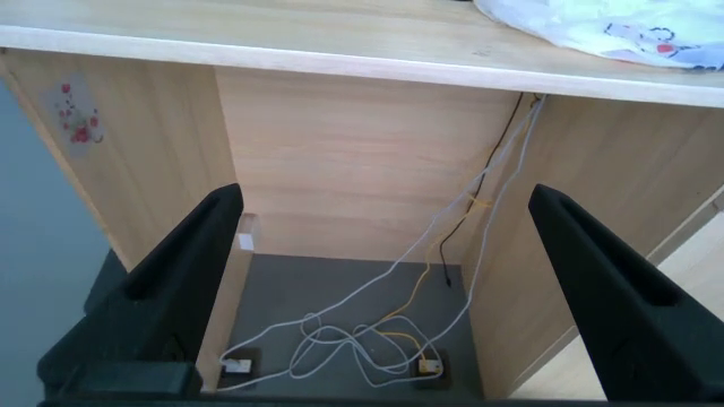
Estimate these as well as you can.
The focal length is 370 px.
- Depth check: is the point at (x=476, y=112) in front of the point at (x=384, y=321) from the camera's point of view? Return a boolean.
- True
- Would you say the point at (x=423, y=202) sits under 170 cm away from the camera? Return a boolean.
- True
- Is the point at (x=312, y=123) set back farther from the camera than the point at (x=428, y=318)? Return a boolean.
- False
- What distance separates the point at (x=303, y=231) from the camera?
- 126.1 cm.
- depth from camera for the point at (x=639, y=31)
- 35.2 cm.
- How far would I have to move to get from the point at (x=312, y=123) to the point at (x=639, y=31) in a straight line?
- 72.8 cm.
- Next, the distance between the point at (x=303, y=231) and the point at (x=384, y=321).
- 39.0 cm.
